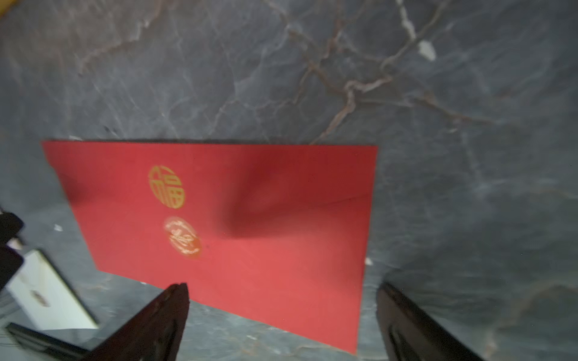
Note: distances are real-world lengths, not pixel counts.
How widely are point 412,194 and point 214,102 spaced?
0.290ft

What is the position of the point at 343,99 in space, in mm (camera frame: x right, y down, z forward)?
(21, -27, 72)

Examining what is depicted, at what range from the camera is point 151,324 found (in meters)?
0.071

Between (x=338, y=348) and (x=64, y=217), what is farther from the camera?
(x=64, y=217)

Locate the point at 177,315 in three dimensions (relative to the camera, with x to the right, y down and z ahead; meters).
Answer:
(-0.046, 0.054, 0.086)

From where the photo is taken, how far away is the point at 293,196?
9.3cm

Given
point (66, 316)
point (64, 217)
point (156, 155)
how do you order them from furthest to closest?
point (66, 316), point (64, 217), point (156, 155)

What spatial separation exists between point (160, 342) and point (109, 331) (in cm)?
25.5

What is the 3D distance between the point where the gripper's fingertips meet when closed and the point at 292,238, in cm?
2.4

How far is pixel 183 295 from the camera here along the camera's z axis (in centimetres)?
9.3

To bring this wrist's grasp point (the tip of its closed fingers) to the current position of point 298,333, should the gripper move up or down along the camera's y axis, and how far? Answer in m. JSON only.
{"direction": "down", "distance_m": 0.038}

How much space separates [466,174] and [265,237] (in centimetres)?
8.7

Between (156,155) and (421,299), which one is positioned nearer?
(421,299)

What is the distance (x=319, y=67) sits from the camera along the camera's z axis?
0.072 m

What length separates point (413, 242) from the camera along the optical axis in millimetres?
81

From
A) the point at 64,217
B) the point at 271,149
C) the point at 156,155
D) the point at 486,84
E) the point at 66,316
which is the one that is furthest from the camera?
the point at 66,316

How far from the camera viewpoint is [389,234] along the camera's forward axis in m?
0.084

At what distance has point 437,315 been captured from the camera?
89 millimetres

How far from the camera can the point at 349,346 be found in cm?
11.4

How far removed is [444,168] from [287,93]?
0.061 metres

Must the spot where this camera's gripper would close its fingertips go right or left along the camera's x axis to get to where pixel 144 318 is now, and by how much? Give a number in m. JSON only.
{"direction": "left", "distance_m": 0.050}

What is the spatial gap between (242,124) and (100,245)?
18.1 centimetres

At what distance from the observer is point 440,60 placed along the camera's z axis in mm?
60

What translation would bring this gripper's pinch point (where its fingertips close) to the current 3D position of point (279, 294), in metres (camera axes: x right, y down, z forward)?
(-0.004, 0.012, 0.024)

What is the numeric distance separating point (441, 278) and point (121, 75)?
17.3 cm

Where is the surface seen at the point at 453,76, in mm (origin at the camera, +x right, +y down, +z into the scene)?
(51, -29, 60)

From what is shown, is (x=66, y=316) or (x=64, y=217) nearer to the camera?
(x=64, y=217)
